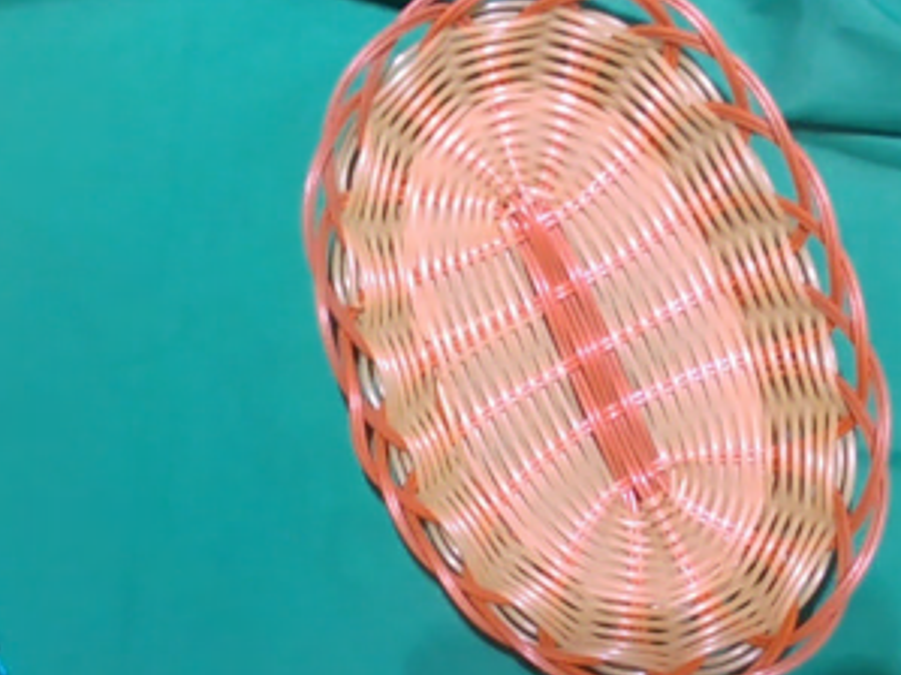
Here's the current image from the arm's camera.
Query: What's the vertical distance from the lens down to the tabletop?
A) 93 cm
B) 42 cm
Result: B) 42 cm
